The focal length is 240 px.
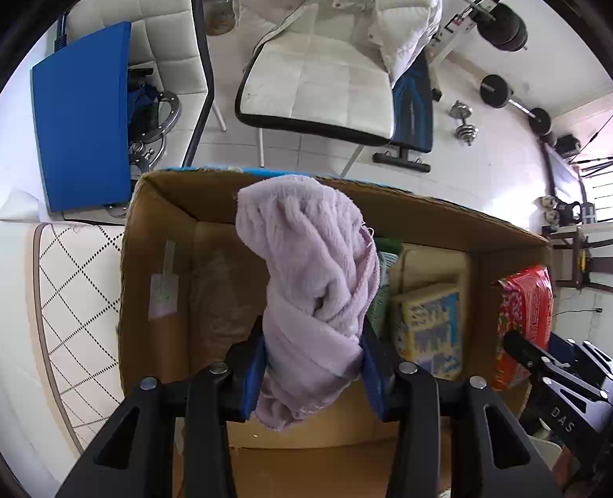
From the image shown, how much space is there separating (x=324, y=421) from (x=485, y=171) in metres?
1.558

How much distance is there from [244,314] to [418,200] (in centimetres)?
16.4

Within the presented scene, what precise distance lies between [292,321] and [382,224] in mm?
112

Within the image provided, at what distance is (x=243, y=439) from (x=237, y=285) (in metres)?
0.170

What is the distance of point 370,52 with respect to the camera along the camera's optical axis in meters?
0.569

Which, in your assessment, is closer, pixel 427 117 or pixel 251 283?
pixel 251 283

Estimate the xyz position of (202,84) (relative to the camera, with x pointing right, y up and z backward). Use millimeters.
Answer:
(-266, 424, -475)

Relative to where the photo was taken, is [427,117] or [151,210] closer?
[151,210]

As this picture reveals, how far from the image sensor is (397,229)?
0.586ft

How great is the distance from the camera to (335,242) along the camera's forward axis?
8.8 cm

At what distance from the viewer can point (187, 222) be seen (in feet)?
0.556

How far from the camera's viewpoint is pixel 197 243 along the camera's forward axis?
0.193 metres

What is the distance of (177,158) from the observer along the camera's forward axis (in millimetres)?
494

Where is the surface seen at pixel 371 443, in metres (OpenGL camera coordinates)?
(0.076, -0.228, -0.210)

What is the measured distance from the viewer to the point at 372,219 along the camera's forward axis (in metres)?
0.160

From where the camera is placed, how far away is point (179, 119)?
49.6 centimetres

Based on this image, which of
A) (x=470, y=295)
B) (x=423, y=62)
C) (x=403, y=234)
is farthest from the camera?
(x=423, y=62)
